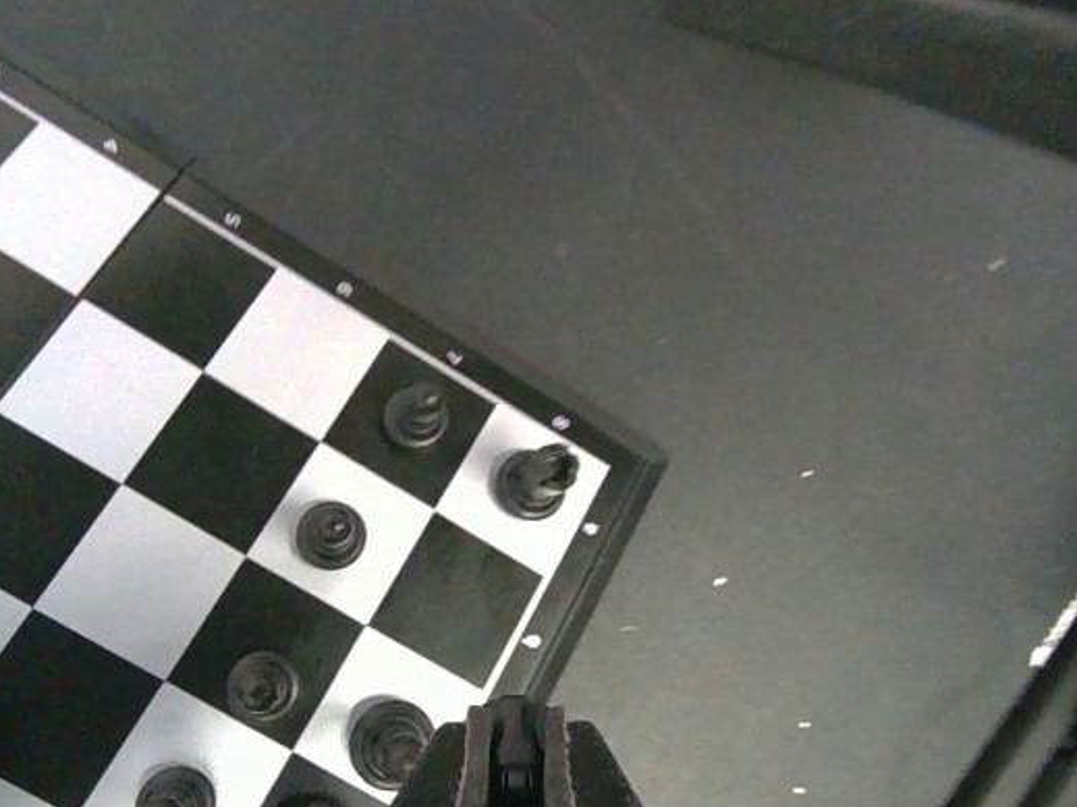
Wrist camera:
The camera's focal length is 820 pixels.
The small black pawn at pixel column 330, row 532 — how wide is it in reality? Answer: 15 millimeters
camera to the small black pawn at pixel column 330, row 532 distance pls Answer: 183 millimeters
What's the camera depth reading for the board? Answer: 184 millimeters
